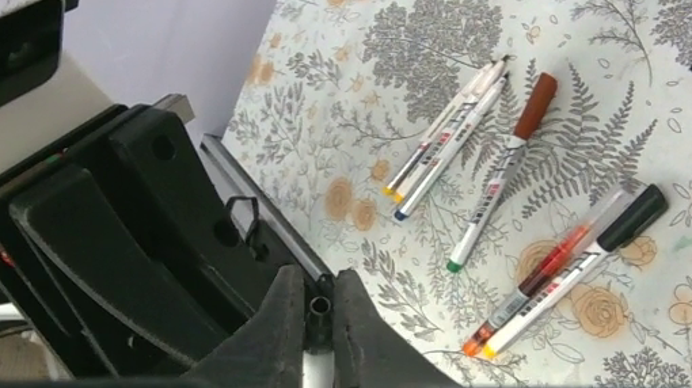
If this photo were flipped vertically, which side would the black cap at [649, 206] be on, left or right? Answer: right
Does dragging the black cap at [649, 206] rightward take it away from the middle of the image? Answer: yes
